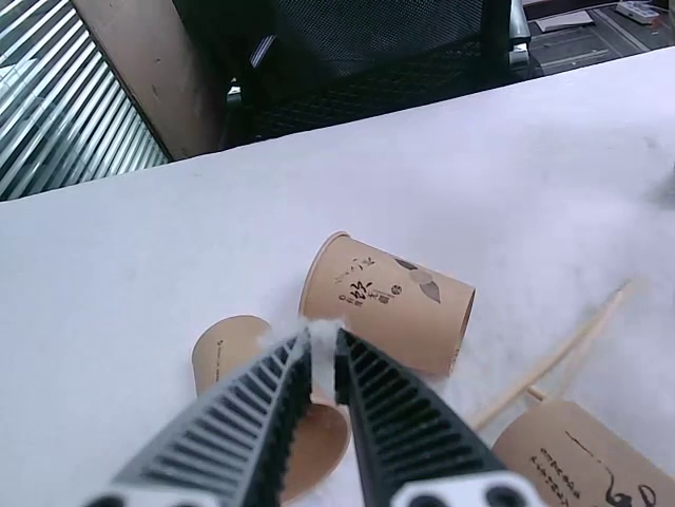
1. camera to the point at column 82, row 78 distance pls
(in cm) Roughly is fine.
84 centimetres from the camera.
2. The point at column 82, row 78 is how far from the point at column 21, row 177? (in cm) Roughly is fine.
My estimate is 26 centimetres.
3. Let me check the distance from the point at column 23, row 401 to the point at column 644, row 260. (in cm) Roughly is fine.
Looks like 43 centimetres.
